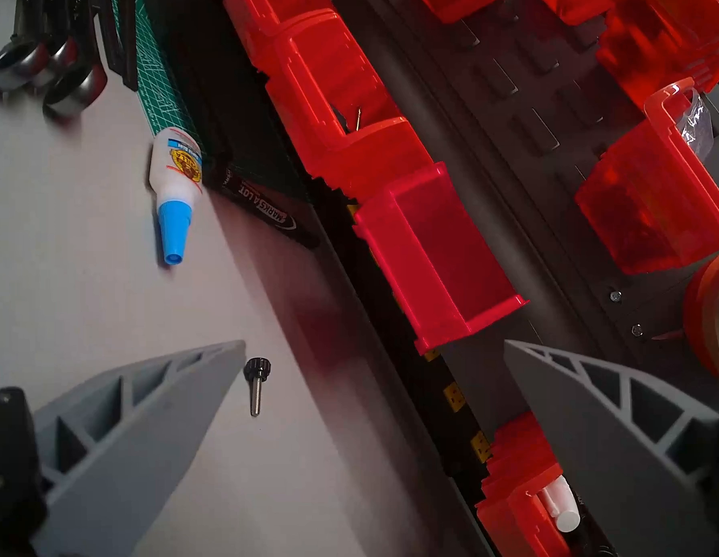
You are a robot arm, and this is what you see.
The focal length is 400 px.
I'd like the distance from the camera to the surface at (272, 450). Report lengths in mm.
215 millimeters
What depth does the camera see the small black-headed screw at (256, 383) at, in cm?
22.6 centimeters
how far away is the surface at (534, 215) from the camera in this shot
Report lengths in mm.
361 millimeters
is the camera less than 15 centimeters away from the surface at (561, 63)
no
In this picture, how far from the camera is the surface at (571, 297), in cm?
34.6 centimeters
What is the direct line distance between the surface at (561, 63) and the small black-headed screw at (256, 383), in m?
0.405 meters
